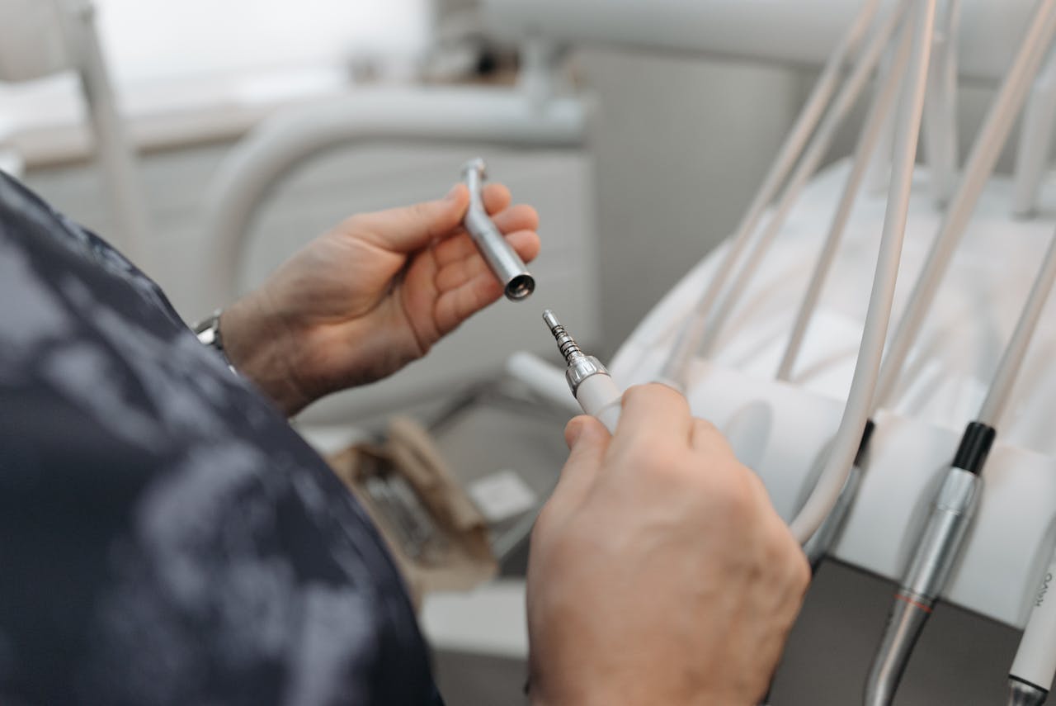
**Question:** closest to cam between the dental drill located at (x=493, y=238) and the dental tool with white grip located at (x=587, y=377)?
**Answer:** Looks like the dental tool with white grip.

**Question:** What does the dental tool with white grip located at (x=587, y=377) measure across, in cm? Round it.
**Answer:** 2 cm

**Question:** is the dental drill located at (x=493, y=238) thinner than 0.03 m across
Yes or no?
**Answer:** yes

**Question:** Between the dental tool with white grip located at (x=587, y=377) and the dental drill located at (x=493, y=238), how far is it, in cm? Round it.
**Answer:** It comes to 18 cm.

